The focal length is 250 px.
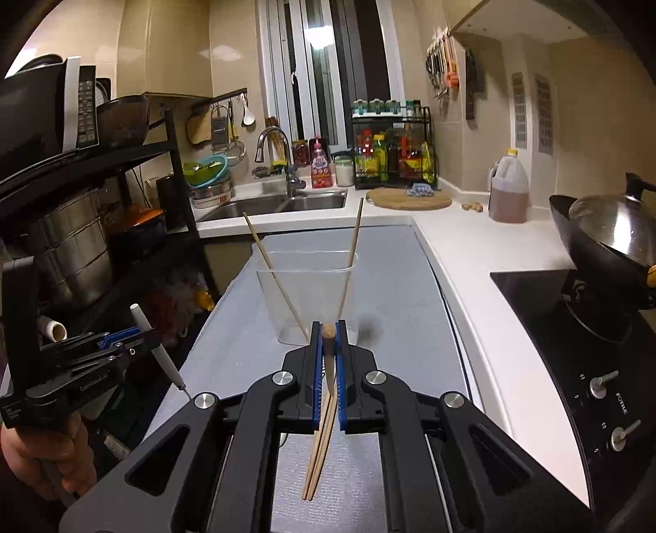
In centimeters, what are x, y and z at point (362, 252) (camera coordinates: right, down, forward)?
(9.7, -4.4, 68.5)

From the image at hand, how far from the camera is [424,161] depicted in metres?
1.064

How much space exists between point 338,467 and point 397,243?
0.594m

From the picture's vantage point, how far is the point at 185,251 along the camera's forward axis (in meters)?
0.865

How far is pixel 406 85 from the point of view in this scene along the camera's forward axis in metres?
1.021

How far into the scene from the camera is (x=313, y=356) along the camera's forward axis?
0.313 feet

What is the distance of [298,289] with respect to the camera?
14.16 inches

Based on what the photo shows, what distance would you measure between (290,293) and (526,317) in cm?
38.8

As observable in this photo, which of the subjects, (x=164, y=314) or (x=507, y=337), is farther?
(x=164, y=314)

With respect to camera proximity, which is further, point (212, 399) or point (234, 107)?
point (234, 107)

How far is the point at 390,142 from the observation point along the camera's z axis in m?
1.114

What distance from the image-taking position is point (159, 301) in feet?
2.524

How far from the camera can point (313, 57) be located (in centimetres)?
106.4

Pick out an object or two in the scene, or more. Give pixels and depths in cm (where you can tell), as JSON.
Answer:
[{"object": "dark storage rack", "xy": [151, 151], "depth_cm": 60.1}, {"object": "clear container", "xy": [308, 287]}, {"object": "wok", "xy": [593, 254]}, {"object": "black stove", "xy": [574, 349]}, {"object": "wooden chopstick", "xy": [329, 357]}]

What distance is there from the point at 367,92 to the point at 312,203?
0.723 meters

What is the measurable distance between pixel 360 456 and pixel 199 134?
5.386 feet

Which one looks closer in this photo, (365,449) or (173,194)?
(365,449)

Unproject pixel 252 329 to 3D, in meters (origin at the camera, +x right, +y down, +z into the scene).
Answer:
(-0.144, 0.118, 0.460)
